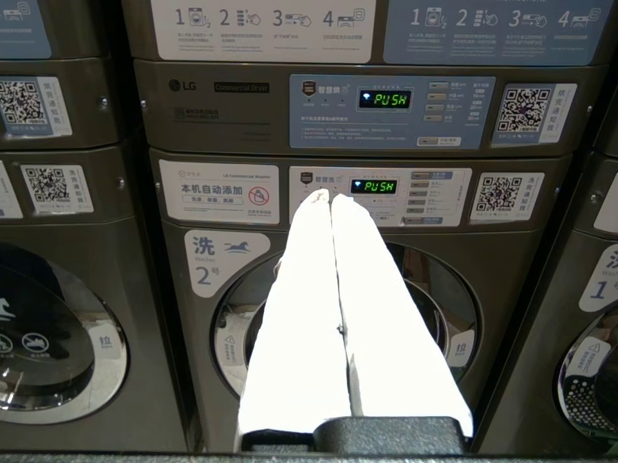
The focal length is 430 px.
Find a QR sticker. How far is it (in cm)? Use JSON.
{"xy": [57, 185], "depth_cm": 67.8}
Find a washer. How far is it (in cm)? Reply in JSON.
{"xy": [26, 355], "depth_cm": 91.7}
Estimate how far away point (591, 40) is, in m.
0.548
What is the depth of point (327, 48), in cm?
54.6
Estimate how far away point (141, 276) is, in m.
0.813
